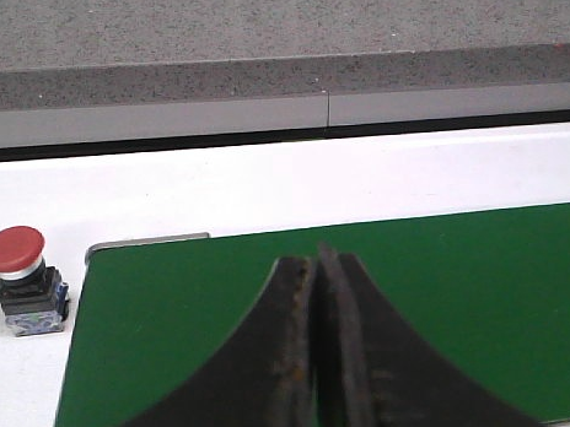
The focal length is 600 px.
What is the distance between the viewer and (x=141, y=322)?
36.2cm

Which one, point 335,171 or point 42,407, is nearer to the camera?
point 42,407

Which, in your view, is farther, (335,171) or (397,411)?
(335,171)

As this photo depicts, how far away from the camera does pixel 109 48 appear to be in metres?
0.540

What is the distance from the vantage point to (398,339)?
0.085 metres

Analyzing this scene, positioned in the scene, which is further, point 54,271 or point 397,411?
point 54,271

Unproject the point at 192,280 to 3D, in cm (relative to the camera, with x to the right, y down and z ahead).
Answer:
(-5.7, 4.1, 38.2)

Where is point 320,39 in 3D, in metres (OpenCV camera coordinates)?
(0.032, -0.160, 0.544)

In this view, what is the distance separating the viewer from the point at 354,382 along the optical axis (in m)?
0.077

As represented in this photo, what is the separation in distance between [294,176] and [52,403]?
264mm

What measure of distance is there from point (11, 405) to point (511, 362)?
1.006ft

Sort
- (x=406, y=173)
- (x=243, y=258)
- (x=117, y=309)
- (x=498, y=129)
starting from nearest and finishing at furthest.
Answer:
(x=117, y=309) < (x=243, y=258) < (x=406, y=173) < (x=498, y=129)

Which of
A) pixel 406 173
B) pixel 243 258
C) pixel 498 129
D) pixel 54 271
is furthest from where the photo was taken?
pixel 498 129

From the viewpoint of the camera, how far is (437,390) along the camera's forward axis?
72mm

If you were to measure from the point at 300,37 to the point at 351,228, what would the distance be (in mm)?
225

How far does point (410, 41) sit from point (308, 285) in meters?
0.478

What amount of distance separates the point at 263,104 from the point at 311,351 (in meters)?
0.477

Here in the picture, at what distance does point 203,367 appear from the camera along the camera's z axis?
7.9cm

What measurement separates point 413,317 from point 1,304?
0.271m

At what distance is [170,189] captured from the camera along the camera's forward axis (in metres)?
0.546

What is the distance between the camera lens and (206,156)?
0.579m

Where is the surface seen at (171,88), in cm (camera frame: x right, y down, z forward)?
(-10.2, -11.2, 54.0)

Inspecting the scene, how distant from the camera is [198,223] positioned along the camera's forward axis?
514mm
